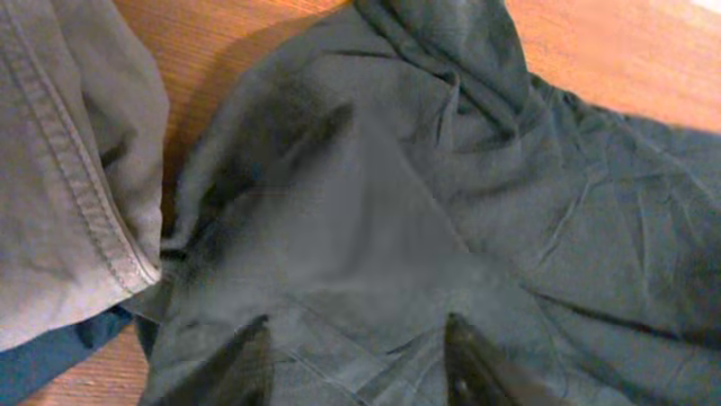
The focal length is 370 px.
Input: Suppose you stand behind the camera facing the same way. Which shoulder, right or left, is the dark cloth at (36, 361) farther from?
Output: right
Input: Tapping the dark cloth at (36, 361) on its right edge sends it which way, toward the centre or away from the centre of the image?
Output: away from the centre
